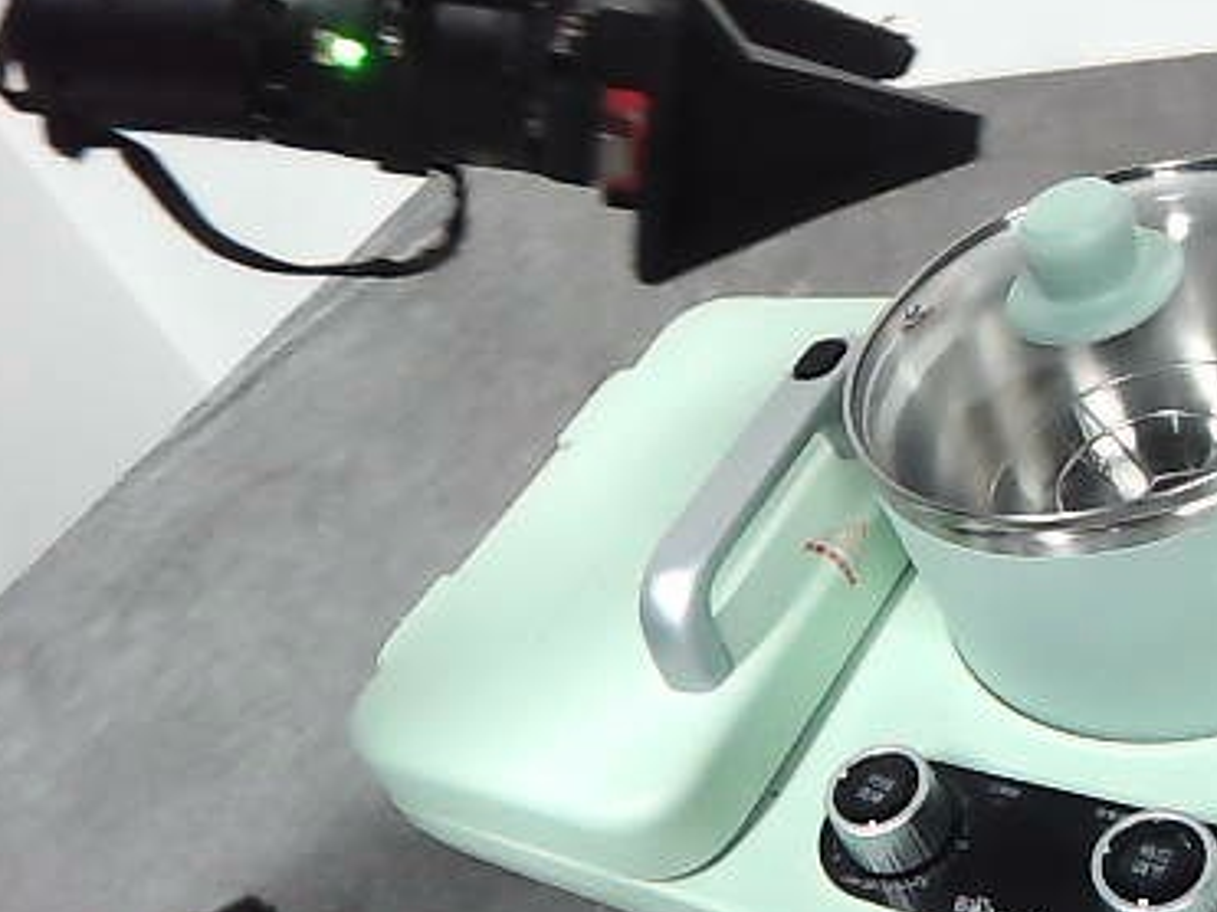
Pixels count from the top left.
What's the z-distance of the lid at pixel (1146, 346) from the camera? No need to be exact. Approximately 0.41 metres.
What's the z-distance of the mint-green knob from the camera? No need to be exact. Approximately 0.38 metres.
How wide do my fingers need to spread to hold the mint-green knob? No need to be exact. 0.04 metres wide.
